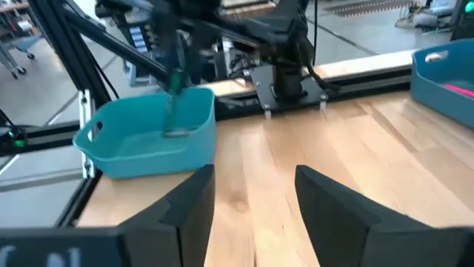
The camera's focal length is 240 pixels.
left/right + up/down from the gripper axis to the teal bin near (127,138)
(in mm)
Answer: 218 millimetres to the left / 115 millimetres down.
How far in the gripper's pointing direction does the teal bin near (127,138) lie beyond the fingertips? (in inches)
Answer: Roughly 12.9 inches.
